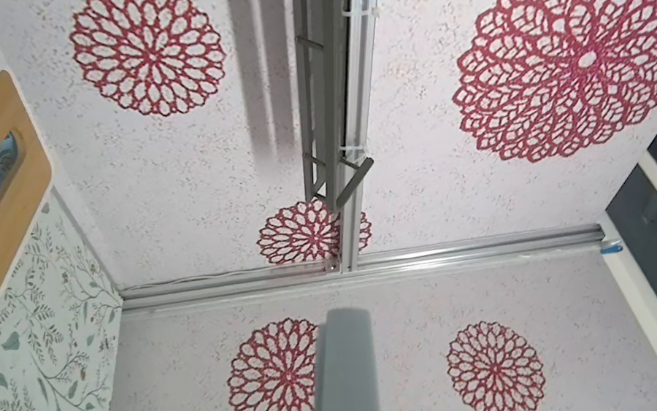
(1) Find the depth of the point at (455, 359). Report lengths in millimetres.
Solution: about 865 millimetres
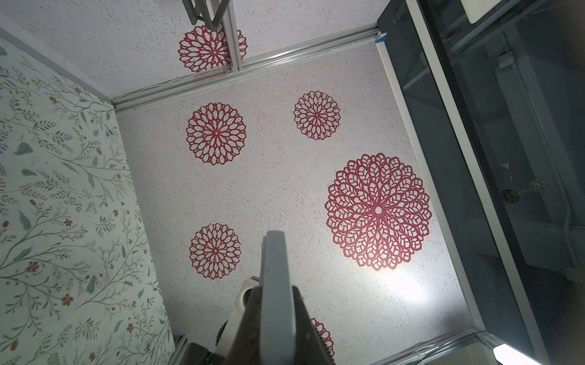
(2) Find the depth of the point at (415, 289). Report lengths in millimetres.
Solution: about 702 millimetres
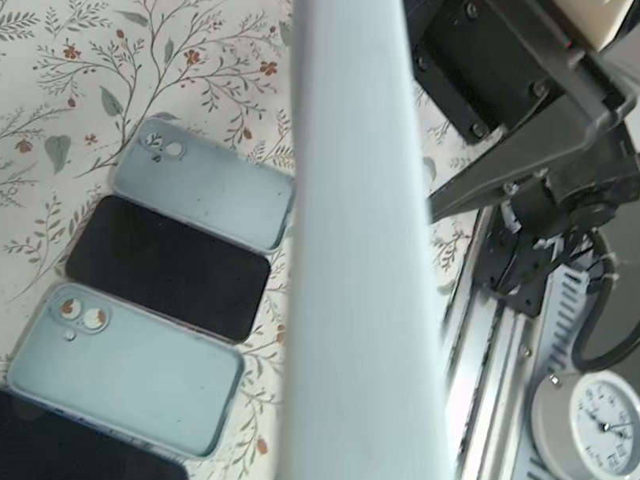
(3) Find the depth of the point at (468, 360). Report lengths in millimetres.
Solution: about 473 millimetres
